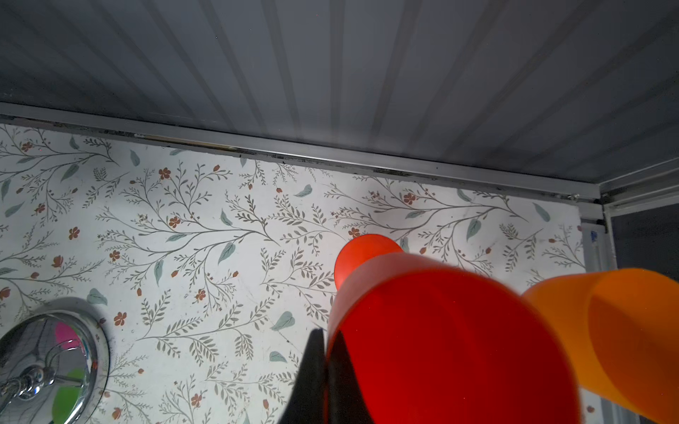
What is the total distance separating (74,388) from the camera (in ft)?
0.920

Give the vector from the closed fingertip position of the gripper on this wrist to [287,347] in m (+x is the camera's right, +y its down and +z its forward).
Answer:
(-0.049, 0.116, 0.206)

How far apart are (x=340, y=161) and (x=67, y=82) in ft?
1.349

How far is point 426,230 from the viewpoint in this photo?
0.331 metres

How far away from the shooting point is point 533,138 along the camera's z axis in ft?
0.956

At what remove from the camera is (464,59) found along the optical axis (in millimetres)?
210

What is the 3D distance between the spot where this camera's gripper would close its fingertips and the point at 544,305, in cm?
19.1

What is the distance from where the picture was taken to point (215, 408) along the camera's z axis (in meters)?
0.286

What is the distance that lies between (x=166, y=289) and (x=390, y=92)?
0.368 m

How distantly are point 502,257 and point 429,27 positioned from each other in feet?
0.925

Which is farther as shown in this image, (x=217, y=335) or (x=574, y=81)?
(x=217, y=335)

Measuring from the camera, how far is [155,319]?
314mm

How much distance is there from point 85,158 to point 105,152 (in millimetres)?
32

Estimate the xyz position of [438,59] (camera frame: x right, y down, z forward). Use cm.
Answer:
(10.0, -12.4, 21.4)

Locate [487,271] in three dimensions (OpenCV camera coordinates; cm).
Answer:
(21.4, 8.0, 31.5)

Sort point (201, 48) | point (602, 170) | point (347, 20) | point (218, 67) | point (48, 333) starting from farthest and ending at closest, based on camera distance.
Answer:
point (602, 170) → point (48, 333) → point (218, 67) → point (201, 48) → point (347, 20)

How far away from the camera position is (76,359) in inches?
11.36

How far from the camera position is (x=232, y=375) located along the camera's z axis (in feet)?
0.967

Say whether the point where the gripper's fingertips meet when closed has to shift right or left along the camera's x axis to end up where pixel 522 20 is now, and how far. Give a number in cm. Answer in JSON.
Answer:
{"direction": "right", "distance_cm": 14.4}

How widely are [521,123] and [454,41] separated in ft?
0.479

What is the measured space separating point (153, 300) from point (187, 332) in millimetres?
63

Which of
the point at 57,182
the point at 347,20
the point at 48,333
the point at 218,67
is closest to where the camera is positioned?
the point at 347,20

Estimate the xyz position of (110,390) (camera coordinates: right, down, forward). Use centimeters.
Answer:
(-26.7, 21.4, 29.5)

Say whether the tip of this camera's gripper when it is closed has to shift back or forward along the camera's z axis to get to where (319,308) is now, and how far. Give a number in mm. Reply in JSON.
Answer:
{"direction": "forward", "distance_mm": 217}

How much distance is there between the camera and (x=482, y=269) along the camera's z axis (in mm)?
316

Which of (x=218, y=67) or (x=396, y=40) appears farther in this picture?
(x=218, y=67)
